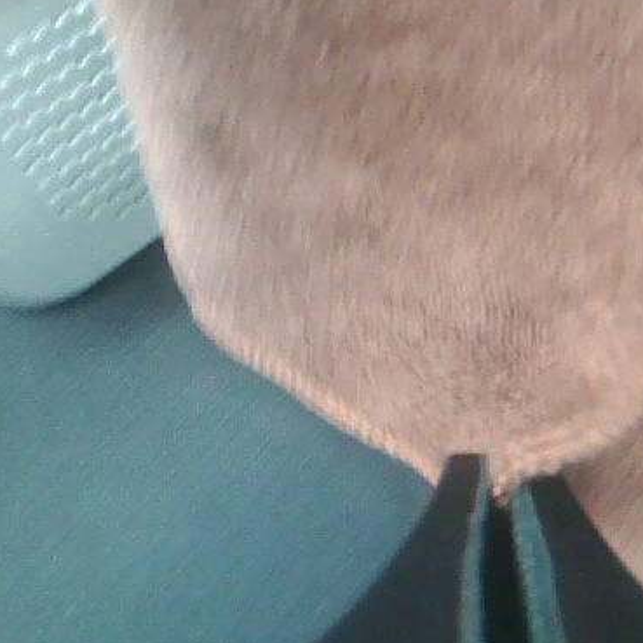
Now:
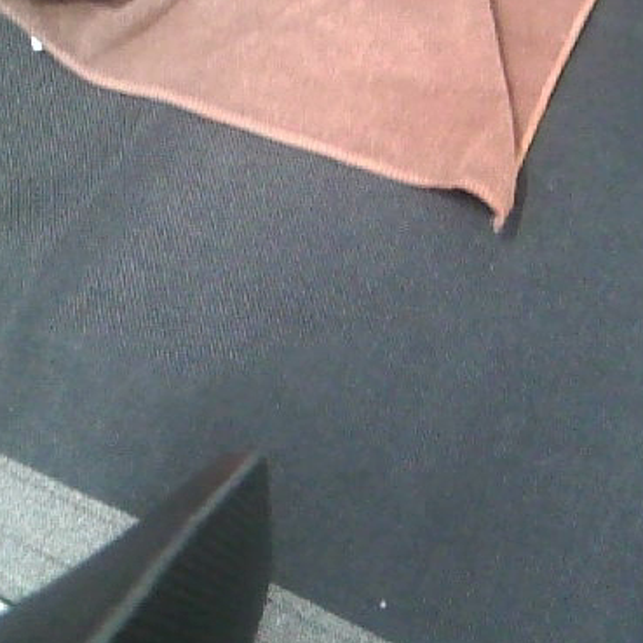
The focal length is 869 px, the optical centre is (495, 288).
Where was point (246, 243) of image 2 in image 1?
out of view
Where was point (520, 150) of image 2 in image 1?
out of view
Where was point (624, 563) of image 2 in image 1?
out of view
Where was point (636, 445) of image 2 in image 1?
out of view
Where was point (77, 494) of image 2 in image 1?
out of view
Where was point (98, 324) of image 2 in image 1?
out of view
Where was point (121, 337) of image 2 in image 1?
out of view
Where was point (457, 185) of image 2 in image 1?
out of view
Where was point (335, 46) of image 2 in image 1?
out of view
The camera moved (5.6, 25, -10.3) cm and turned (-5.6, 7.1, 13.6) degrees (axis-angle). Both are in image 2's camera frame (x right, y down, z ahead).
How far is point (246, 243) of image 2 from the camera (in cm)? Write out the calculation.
Same point in image 1: out of view, so can't triangulate
Depth by eye: about 38.2 cm
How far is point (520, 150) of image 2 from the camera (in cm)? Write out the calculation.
Same point in image 1: out of view, so can't triangulate
Depth by eye: about 39.6 cm
